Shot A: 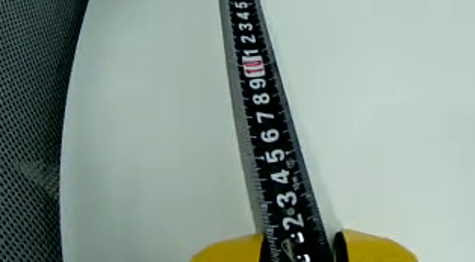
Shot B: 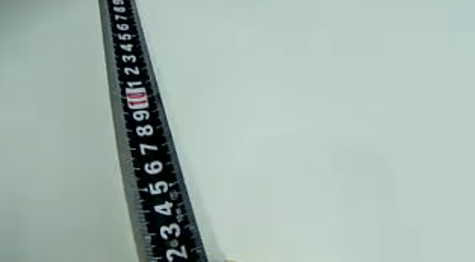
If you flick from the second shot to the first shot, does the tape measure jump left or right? right
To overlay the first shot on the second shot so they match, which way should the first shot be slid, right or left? left
